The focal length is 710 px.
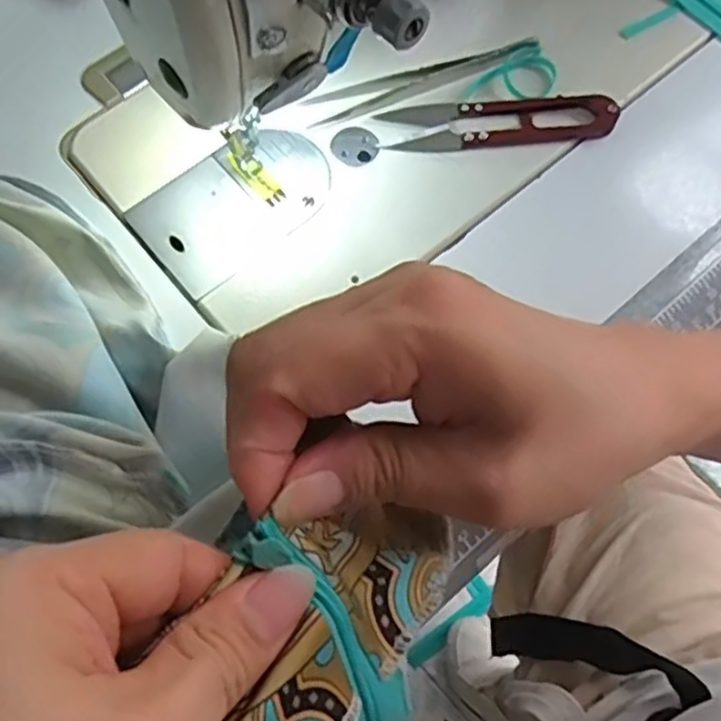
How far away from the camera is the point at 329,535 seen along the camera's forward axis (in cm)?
19.8

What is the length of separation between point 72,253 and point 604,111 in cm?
26.9

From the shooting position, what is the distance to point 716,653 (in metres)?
0.439

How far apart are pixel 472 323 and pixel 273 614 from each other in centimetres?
8.7

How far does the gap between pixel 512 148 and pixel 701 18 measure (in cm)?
13.9

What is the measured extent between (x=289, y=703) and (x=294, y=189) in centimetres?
24.8

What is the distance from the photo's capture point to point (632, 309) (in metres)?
0.324

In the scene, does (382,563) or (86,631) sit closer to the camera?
(86,631)

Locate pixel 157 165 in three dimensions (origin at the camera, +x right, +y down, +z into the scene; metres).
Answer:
(-0.103, -0.098, 0.359)

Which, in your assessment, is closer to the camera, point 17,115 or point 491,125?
point 491,125

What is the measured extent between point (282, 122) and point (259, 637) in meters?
0.275

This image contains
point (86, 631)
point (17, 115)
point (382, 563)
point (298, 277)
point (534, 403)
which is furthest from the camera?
point (17, 115)

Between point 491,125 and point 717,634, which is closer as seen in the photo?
point 491,125

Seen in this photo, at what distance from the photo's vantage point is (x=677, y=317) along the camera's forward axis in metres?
0.330

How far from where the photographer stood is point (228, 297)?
0.334 metres

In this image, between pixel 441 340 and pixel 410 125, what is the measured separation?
0.227 metres

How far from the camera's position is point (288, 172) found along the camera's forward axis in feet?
1.177

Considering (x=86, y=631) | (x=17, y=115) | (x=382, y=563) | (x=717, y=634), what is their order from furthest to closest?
1. (x=17, y=115)
2. (x=717, y=634)
3. (x=382, y=563)
4. (x=86, y=631)

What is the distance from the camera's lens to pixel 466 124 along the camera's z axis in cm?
36.3

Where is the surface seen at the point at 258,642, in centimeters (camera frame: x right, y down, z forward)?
(-2.5, 6.8, 17.2)

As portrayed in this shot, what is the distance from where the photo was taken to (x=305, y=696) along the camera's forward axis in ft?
0.585

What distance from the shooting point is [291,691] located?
0.177 m

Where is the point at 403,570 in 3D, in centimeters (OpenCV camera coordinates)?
(1.3, 6.1, 20.6)
